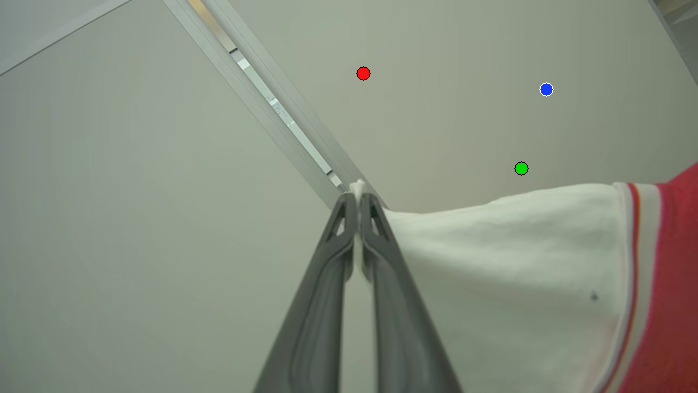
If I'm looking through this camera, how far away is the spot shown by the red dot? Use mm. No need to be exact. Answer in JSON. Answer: {"value_mm": 486}
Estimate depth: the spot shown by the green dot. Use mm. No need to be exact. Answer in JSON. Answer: {"value_mm": 527}
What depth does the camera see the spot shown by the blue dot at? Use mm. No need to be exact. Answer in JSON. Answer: {"value_mm": 551}
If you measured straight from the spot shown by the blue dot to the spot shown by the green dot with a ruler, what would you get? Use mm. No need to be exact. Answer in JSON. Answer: {"value_mm": 187}
